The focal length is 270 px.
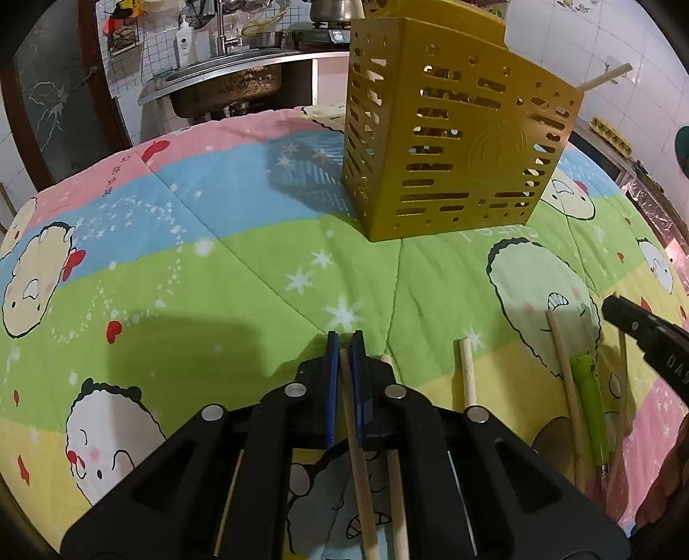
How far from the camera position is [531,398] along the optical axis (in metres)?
0.107

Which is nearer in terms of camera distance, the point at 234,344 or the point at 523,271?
the point at 234,344

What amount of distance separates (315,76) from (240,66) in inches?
11.94

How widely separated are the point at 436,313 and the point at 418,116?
0.329ft

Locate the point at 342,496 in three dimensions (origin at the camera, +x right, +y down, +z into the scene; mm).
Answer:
(-1, 94, 84)

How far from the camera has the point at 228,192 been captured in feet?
0.593

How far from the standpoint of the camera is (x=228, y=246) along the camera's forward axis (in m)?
0.153

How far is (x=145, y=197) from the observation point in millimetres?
178

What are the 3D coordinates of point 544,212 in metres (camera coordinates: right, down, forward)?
(0.194, -0.060, 0.200)

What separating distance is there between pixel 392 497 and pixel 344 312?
9.5 centimetres

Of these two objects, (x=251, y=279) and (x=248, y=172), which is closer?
(x=251, y=279)

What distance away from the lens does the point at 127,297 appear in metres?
0.126

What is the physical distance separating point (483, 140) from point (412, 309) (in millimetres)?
103

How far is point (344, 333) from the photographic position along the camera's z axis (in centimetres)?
12.9

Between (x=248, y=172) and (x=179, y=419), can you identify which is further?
(x=248, y=172)

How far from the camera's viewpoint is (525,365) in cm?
11.8

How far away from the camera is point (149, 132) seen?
37.21 inches

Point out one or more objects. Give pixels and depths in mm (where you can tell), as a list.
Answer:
- wooden-handled utensil [572, 396]
- steel sink [224, 82]: 659 mm
- cartoon-print quilt [215, 258]: 148 mm
- green-handled utensil [592, 405]
- yellow perforated utensil holder [452, 142]: 119 mm
- thin wooden stick [357, 452]
